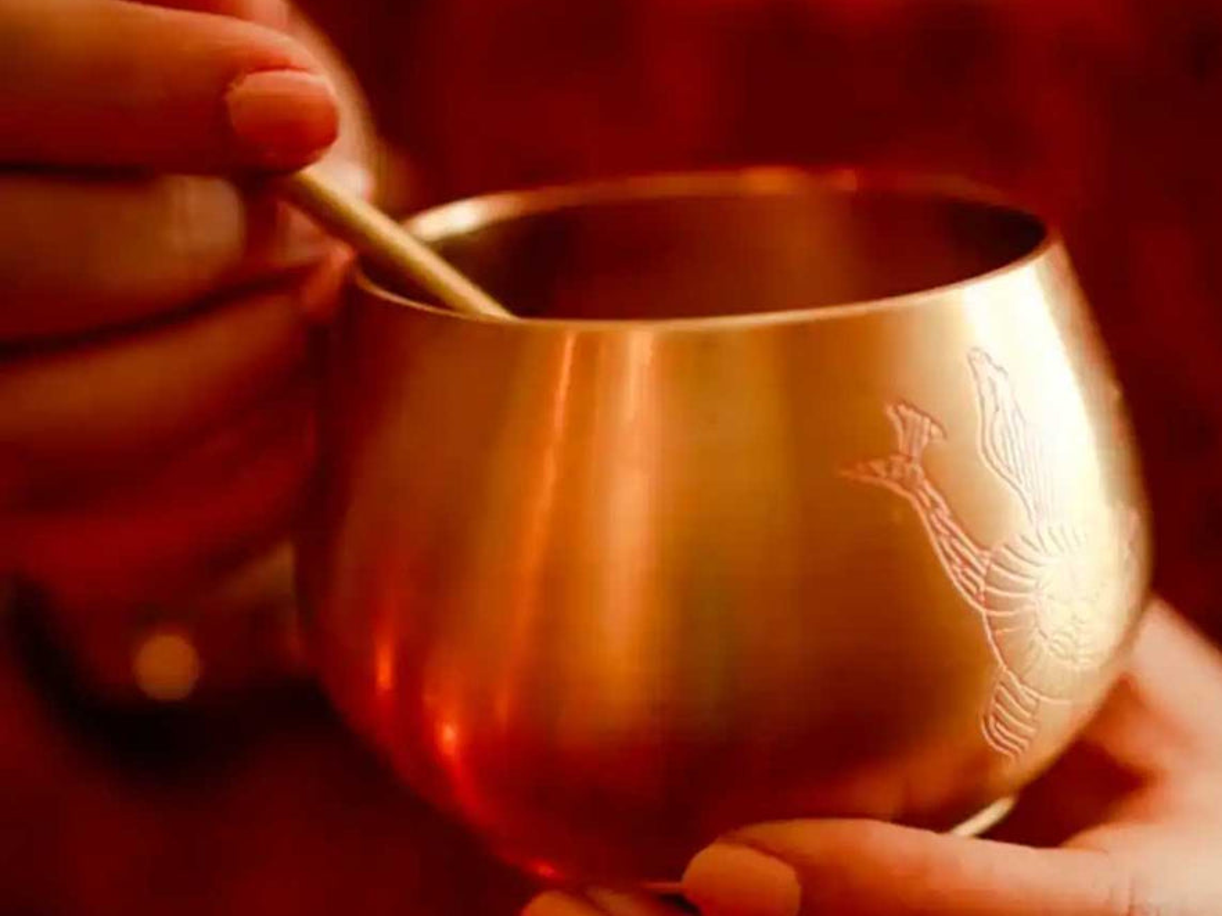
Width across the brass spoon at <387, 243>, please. 0.005 m
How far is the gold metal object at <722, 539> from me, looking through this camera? 0.283 m
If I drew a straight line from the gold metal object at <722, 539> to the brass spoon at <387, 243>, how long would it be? 0.056 m
